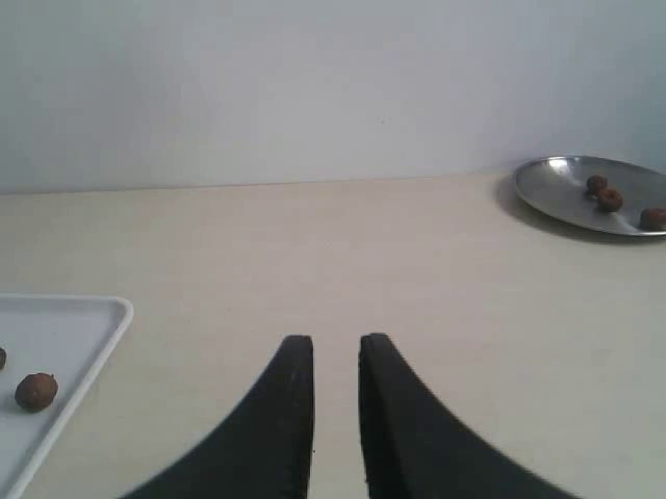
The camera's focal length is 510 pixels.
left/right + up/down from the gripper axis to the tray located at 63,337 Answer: 21.7 cm left, then 15.7 cm down.
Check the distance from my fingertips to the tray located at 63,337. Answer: 37.8 cm.
